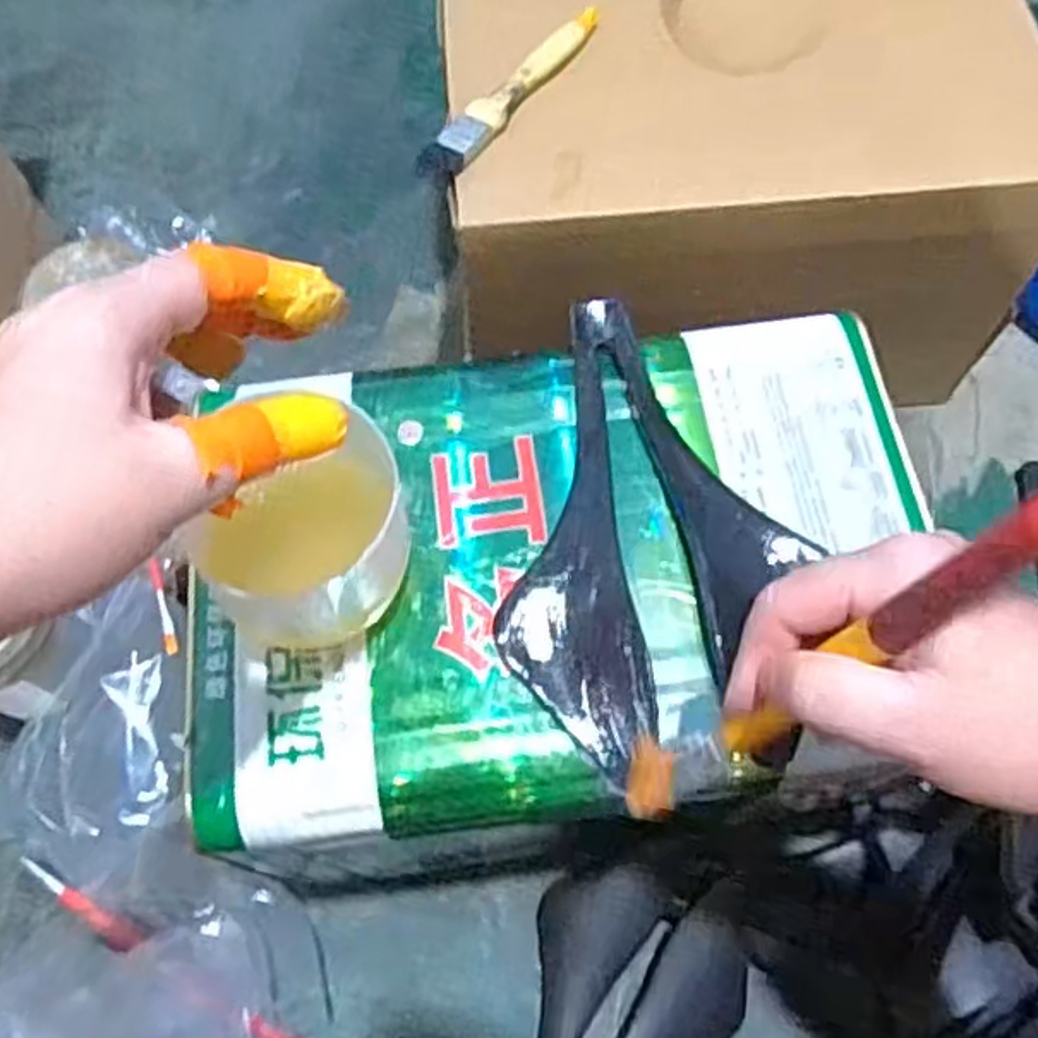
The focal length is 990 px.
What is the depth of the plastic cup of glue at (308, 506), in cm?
45.6
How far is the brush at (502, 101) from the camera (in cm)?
58.3
